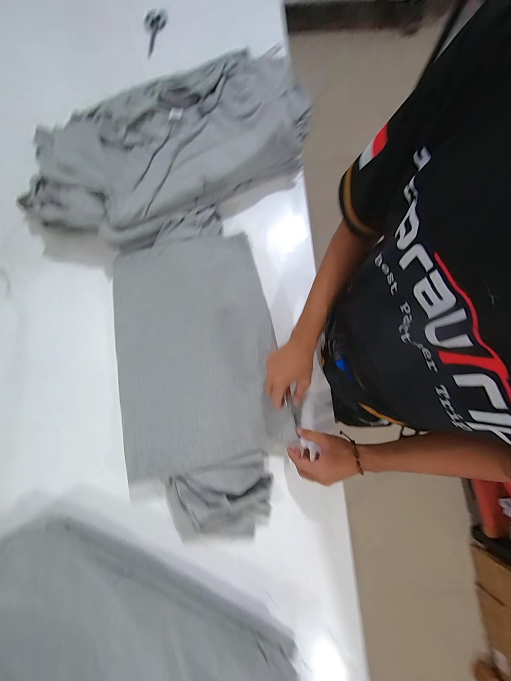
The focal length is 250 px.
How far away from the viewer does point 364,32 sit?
1622 millimetres

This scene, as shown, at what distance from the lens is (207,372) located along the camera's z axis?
561 mm

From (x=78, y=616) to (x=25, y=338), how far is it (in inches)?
23.73

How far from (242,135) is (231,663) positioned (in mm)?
1093

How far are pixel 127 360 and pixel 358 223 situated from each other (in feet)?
1.748

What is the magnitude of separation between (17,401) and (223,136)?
838mm

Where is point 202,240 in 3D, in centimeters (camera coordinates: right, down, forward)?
(-13.4, -25.4, 63.9)

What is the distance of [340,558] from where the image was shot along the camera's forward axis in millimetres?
504

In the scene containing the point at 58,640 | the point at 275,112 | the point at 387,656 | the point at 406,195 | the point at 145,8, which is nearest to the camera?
the point at 406,195

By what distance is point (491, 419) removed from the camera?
8.77 inches

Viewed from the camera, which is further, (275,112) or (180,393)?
(275,112)

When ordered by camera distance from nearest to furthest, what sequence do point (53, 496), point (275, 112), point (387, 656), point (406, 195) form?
1. point (406, 195)
2. point (53, 496)
3. point (275, 112)
4. point (387, 656)

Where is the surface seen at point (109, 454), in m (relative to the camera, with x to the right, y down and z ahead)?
(-0.340, 0.265, 0.585)

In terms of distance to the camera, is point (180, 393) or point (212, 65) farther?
point (212, 65)

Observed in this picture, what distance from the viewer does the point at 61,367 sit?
2.102 ft

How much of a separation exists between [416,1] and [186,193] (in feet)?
8.105

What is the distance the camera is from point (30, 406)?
1.983 feet

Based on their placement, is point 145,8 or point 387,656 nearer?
point 145,8

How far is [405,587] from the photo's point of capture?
1.278m

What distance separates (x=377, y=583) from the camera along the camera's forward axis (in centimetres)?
130.0

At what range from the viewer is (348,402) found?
517 millimetres

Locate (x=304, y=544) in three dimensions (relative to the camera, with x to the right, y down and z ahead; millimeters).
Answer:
(101, 419, 517)

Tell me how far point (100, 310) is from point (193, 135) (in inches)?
20.52
